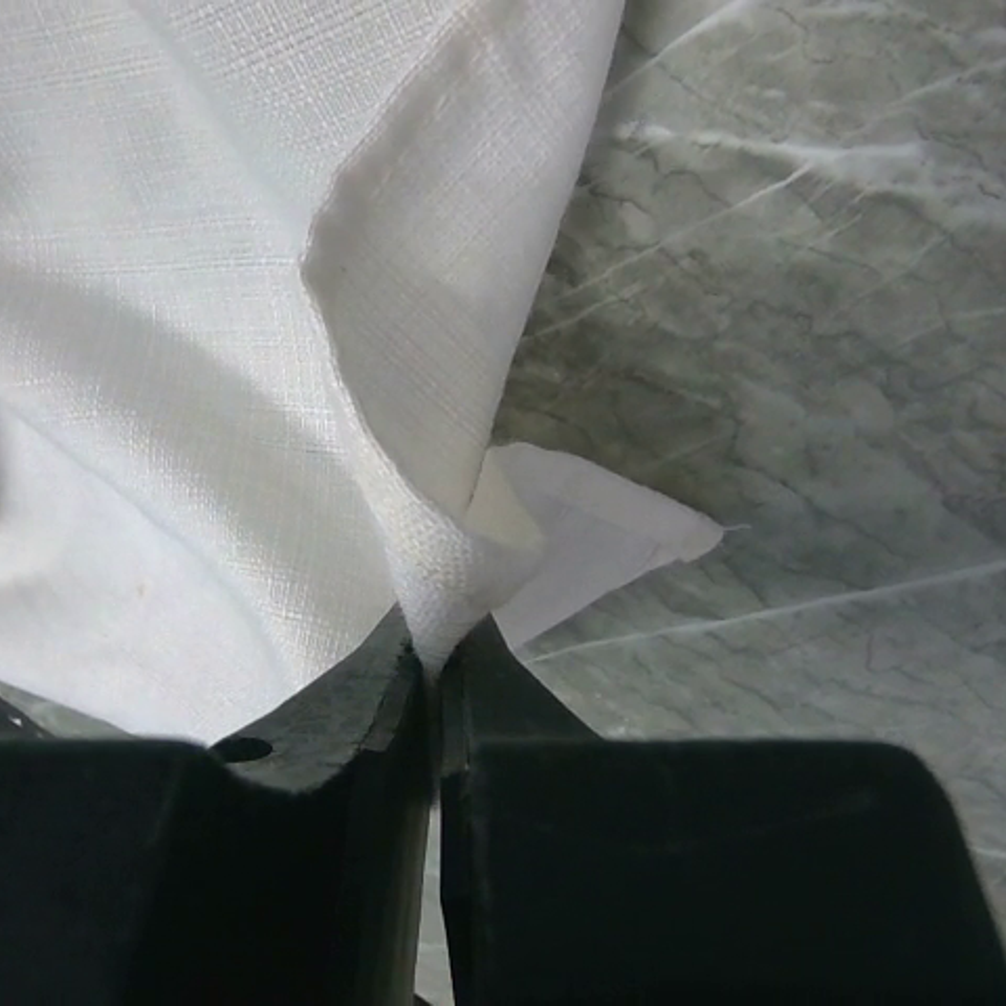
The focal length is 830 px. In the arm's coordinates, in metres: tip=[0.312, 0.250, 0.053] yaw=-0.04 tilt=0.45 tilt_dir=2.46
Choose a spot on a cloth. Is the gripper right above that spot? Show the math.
Cloth: at (160, 283)
Spot straight below the gripper: (511, 494)
Error right in the image ≈ -0.081 m
Error up in the image ≈ 0.037 m
Image right, in the arm's axes = (cos(yaw), sin(yaw)) = (cos(-0.04), sin(-0.04)) = (0.999, -0.040)
Image up, in the arm's axes = (-sin(yaw), cos(yaw)) = (0.040, 0.999)
Move = error right × image right + error up × image up = -0.081 × (0.999, -0.040) + 0.037 × (0.040, 0.999) = (-0.079, 0.040) m
New position = tip + move = (0.312, 0.250) + (-0.079, 0.040) = (0.233, 0.290) m
Length of the move = √((-0.079)² + 0.040²) = 0.089 m
Lined up (within 0.02 m)? 0.089 ≥ 0.02, so no
